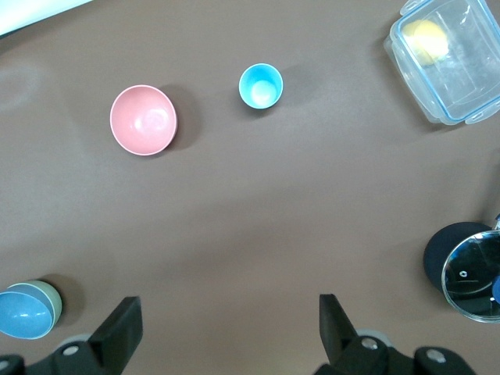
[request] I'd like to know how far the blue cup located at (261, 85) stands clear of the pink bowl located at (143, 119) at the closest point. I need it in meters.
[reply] 0.14m
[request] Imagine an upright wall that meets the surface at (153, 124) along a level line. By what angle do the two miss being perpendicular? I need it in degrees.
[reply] 2°
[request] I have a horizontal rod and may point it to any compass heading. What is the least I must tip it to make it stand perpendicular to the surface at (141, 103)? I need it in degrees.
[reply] 63°
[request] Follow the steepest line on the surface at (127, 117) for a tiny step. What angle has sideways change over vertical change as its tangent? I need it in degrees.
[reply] 57°
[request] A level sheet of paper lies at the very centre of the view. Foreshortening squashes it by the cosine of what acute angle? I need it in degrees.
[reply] 10°
